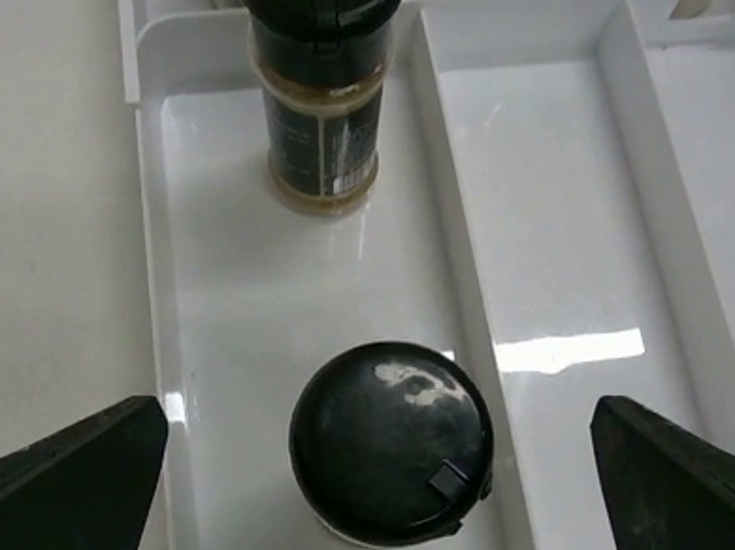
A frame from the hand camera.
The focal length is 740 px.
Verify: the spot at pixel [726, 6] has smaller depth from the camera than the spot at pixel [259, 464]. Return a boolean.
false
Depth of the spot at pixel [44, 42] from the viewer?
30.2cm
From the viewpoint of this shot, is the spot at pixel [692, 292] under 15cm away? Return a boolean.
false
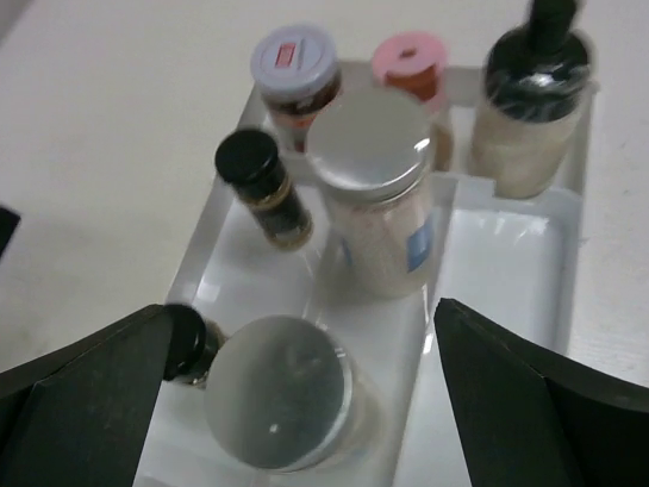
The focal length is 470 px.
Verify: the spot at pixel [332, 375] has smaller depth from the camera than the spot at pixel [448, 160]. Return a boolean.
true
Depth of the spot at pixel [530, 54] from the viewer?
25.8cm
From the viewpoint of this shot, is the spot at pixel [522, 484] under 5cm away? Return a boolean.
false
